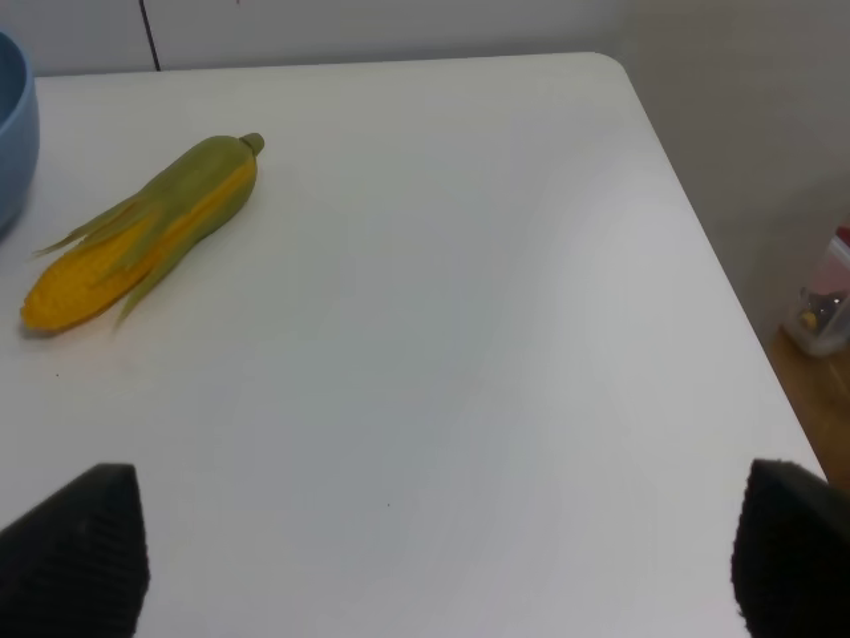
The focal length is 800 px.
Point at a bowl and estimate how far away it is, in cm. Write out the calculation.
Location: (24, 149)
Edges: (19, 48), (19, 213)
Span in pixels = 213 - 48 = 165 px
Real span: about 10.1 cm
Distance from the camera = focal length * real span / span in pixels = 800 * 10.1 / 165 = 49.0 cm
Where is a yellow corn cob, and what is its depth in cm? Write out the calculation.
Location: (130, 246)
Edges: (124, 203), (169, 270)
Span in pixels = sqrt((169 - 124)^2 + (270 - 203)^2) = 81 px
Real span: about 4.8 cm
Distance from the camera = focal length * real span / span in pixels = 800 * 4.8 / 81 = 47.4 cm
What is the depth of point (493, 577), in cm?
38.9
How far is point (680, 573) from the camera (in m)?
0.392
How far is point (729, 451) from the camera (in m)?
0.438
